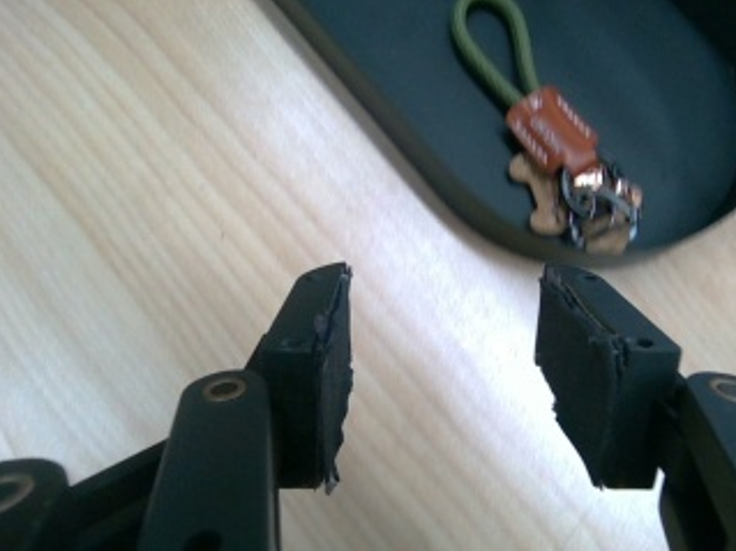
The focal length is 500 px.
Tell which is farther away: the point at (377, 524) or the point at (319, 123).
the point at (319, 123)

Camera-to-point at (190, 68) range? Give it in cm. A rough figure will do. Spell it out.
twenty-three centimetres

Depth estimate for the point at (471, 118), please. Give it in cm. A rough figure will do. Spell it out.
twenty-two centimetres

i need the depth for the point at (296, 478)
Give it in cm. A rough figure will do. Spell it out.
eight centimetres

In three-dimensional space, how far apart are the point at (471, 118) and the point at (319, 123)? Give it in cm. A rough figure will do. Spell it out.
seven centimetres

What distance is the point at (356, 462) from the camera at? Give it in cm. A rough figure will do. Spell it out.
nineteen centimetres

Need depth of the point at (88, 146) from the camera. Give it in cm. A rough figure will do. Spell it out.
twenty-three centimetres

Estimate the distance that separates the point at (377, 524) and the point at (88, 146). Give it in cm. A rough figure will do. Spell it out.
twenty centimetres

